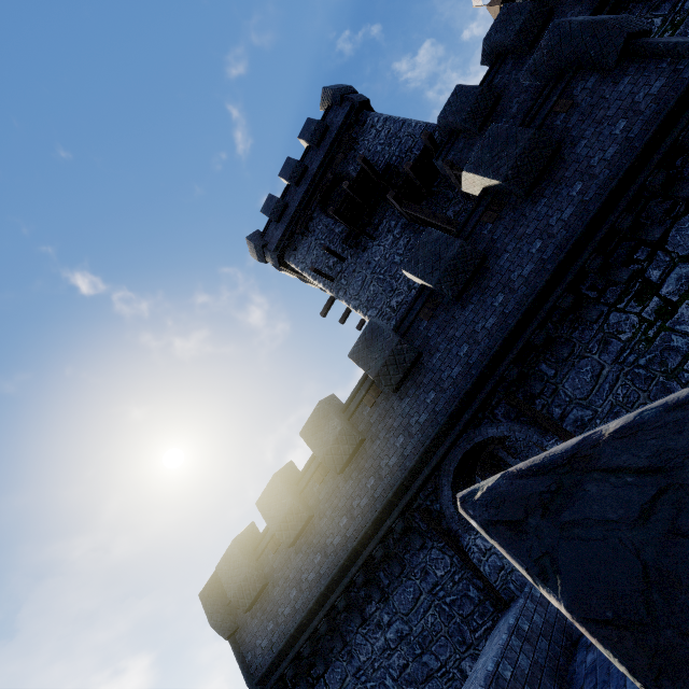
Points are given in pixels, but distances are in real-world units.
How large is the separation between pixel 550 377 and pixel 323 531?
7.67 metres

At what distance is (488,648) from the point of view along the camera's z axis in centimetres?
616

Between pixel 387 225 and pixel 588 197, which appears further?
pixel 387 225

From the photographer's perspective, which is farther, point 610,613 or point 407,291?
point 407,291

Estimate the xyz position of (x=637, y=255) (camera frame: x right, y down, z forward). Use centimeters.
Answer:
(637, -193, 748)

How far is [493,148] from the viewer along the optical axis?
882cm

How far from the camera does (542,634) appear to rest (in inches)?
251

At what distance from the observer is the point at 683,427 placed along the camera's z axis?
3.18ft

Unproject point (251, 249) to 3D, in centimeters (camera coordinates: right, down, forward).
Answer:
(-622, -636, 2300)

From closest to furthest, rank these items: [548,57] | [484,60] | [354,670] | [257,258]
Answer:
[548,57], [354,670], [484,60], [257,258]

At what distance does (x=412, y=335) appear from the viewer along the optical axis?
980 centimetres

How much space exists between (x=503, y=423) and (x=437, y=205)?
11238 mm

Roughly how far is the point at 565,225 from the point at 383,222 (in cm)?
1064

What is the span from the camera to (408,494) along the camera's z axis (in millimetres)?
9102

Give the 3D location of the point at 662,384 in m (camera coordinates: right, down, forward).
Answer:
(6.35, 0.81, 6.87)

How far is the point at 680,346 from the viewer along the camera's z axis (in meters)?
6.82

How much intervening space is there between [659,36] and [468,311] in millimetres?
10589

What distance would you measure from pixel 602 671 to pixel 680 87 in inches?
423

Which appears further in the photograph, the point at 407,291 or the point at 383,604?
the point at 407,291

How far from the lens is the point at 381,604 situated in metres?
9.41

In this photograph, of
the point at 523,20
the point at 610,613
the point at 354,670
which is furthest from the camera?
the point at 523,20

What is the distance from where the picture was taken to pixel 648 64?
299 inches

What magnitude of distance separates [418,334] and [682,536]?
29.2 feet
